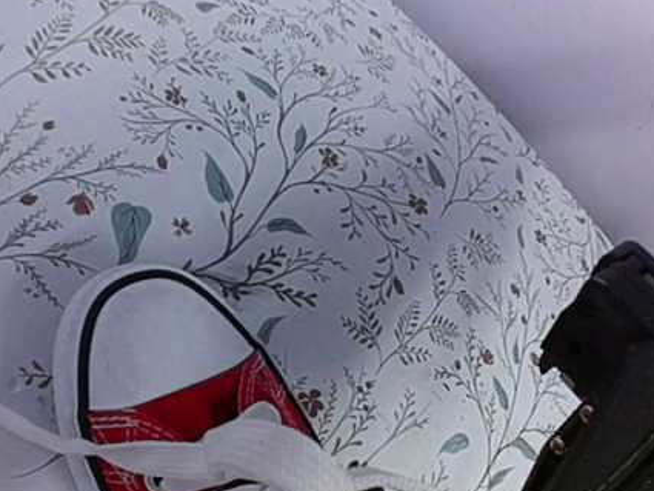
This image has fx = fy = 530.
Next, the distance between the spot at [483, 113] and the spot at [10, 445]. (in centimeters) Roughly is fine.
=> Roughly 51 cm
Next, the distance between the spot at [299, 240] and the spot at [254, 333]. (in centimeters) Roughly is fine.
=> Roughly 7 cm
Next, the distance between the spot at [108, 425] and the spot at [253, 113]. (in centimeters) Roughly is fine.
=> Roughly 22 cm
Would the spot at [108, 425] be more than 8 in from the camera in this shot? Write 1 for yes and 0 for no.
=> 0
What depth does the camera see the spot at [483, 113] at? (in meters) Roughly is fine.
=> Roughly 0.53 m
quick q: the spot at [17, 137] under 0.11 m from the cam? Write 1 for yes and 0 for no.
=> 0
